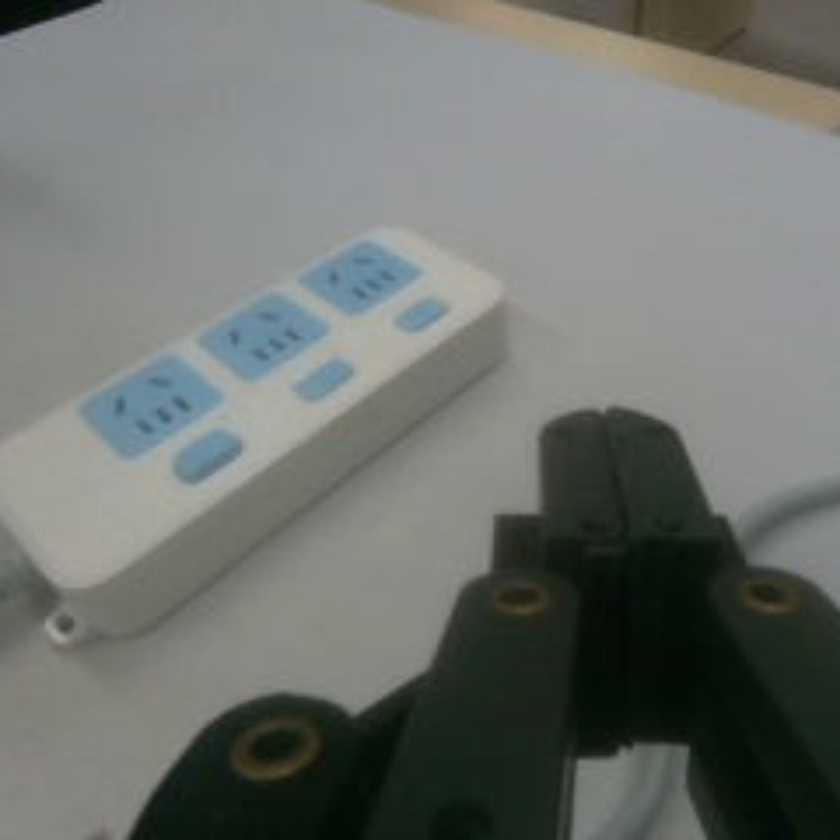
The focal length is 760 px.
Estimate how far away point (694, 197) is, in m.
0.36
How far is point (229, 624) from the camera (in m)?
0.22
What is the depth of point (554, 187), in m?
0.37
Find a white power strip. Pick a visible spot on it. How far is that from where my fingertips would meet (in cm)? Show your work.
Where the fingertips would meet: pixel (594, 464), depth ~ 11.2 cm
White power strip: pixel (152, 481), depth ~ 21.4 cm
Forward = object depth - fingertip depth = 21.4 - 11.2 = 10.2 cm
Right of the fingertips ~ -11.7 cm
Down from the fingertips ~ 1.1 cm
Total distance = sqrt(forward**2 + right**2 + down**2) = sqrt(10.2**2 + (-11.7)**2 + 1.1**2) = 15.6 cm
